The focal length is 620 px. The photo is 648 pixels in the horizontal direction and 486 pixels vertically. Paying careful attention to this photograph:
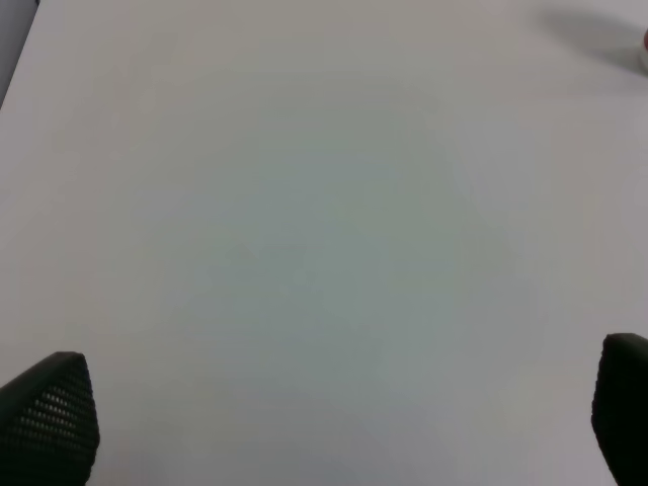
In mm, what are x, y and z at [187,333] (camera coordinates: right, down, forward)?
(-87, 56, 388)

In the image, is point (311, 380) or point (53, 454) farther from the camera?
point (311, 380)

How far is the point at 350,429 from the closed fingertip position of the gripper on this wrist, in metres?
0.247

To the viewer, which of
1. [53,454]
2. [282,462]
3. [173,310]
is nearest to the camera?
[53,454]

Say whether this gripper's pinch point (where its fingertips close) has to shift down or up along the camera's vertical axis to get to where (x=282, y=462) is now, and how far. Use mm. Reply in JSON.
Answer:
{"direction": "down", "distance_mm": 93}

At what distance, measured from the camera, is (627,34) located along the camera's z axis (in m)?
0.529

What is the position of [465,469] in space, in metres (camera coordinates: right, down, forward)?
(0.076, 0.124, 0.342)

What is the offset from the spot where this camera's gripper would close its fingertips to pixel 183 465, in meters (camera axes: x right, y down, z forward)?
(-0.083, 0.095, 0.225)

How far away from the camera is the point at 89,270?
0.414m

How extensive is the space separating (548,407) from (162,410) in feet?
0.733

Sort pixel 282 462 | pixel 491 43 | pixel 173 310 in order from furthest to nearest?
1. pixel 491 43
2. pixel 173 310
3. pixel 282 462

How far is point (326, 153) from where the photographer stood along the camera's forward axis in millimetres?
465

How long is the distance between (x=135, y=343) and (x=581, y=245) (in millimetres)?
298

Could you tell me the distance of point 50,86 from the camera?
50.8 centimetres

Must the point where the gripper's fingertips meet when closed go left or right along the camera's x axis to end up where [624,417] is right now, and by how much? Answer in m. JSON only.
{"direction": "right", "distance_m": 0.049}

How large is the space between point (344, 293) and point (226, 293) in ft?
0.253

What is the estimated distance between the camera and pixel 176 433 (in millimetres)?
355

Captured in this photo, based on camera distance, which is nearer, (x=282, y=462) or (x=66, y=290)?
(x=282, y=462)

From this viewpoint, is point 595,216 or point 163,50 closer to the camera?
point 595,216

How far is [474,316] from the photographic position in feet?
1.282

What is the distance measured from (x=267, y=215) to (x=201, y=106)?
12.0cm

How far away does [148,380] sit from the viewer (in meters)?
0.372

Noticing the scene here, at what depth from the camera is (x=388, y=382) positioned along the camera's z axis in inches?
14.51

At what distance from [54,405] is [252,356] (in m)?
0.278

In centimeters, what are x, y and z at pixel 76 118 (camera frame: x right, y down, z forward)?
(-19.6, -9.8, 48.8)

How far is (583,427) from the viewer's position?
1.157ft

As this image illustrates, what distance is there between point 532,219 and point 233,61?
274 millimetres
